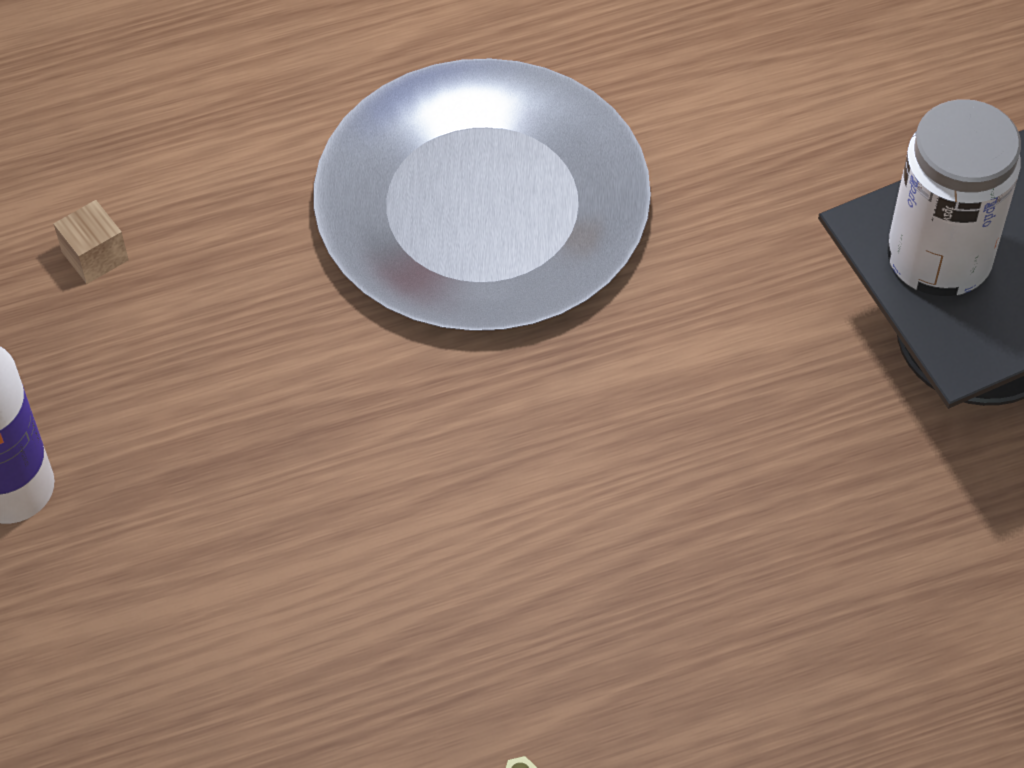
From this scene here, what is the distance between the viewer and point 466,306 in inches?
66.52

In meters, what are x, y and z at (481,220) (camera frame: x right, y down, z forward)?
(-0.022, -0.121, 1.741)

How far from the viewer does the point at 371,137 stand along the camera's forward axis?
177.1cm

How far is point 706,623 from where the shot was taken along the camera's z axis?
1.570 metres

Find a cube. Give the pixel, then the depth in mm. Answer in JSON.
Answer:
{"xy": [91, 241], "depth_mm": 1695}

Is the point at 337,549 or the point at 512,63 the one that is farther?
the point at 512,63

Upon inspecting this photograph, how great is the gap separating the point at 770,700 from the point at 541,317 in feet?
1.060

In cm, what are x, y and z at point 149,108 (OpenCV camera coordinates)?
(-27.7, -21.0, 180.5)

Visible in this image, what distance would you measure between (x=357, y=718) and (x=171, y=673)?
0.419 feet

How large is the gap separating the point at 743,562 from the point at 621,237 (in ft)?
0.882

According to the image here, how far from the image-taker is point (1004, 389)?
1655 millimetres

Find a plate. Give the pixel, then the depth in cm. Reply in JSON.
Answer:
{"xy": [481, 194], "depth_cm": 175.4}

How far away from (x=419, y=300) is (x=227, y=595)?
26.0 cm

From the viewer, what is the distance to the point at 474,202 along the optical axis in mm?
1750

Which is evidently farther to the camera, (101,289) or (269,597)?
(101,289)

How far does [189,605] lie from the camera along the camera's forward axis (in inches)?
62.23

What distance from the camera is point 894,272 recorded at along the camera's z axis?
159.5 centimetres

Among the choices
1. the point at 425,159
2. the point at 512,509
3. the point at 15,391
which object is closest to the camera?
the point at 15,391

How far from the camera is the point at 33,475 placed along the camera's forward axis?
5.202 ft
